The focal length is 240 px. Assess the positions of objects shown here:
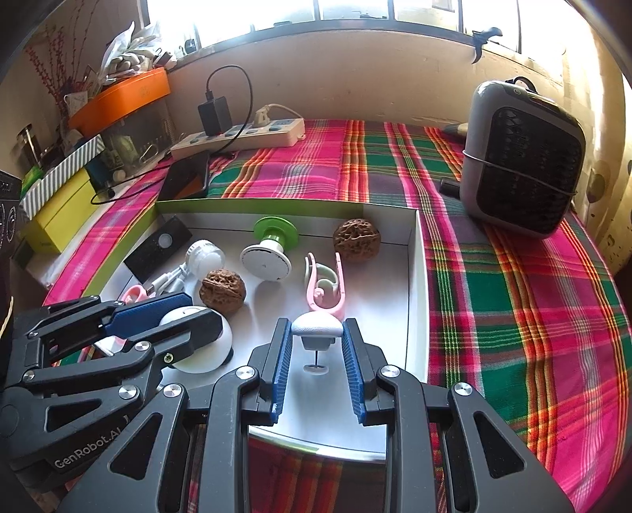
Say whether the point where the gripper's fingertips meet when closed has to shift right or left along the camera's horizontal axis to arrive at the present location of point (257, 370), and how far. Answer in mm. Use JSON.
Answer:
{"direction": "left", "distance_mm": 21}

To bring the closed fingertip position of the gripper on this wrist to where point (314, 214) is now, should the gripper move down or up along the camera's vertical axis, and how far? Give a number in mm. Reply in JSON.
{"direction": "up", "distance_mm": 73}

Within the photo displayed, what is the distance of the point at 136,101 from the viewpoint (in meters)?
0.307

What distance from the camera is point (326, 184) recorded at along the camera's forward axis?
24.1cm

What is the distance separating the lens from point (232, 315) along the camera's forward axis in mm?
153

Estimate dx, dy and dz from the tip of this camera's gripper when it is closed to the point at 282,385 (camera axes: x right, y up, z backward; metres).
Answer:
(-0.013, -0.008, 0.048)

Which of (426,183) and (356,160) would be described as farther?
(356,160)

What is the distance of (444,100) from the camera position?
34.7 centimetres

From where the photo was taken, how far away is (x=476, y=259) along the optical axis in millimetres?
162

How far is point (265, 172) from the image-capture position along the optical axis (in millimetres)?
275

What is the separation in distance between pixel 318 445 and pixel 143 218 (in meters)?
0.236

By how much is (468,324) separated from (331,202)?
0.405ft

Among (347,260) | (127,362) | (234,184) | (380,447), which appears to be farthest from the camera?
(234,184)

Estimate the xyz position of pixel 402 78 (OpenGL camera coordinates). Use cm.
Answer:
(16.9, 35.7, -34.0)

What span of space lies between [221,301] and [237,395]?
0.277 ft

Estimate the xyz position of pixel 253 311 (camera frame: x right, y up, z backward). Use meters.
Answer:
(-0.040, -0.031, -0.153)

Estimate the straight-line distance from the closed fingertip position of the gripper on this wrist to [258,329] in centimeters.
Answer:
3.9

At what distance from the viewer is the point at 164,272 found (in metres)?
0.183

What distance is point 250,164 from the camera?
294mm

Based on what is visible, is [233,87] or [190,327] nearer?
[190,327]

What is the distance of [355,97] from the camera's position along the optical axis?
15.54 inches

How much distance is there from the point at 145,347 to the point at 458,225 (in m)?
0.241

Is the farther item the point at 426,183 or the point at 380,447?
the point at 426,183

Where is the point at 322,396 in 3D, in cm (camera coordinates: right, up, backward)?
(0.4, -7.0, -11.4)

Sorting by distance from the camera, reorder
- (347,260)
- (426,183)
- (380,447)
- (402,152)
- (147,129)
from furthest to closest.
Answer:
(147,129), (402,152), (426,183), (347,260), (380,447)

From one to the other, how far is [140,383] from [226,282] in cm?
8.5

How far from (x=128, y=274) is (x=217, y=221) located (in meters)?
0.104
